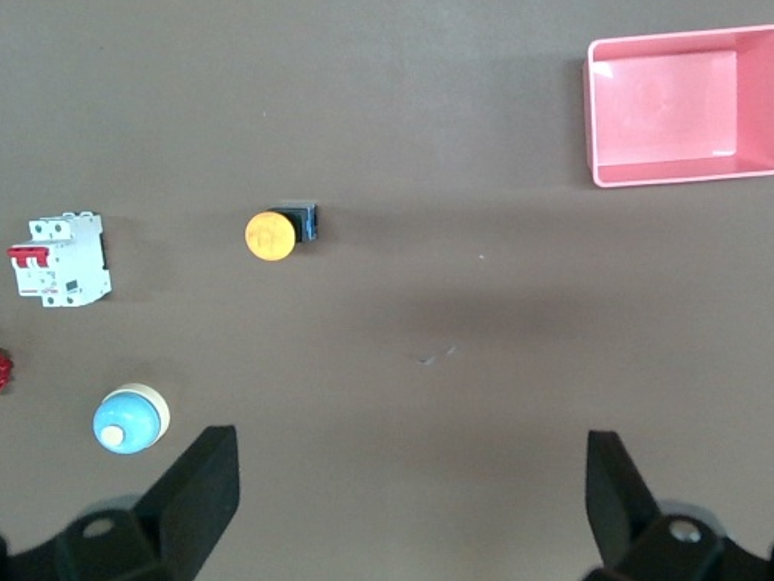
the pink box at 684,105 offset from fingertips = 21 centimeters right, 13 centimeters up and 35 centimeters forward
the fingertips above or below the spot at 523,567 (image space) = above
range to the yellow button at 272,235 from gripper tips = 33 centimeters
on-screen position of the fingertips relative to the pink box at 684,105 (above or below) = below
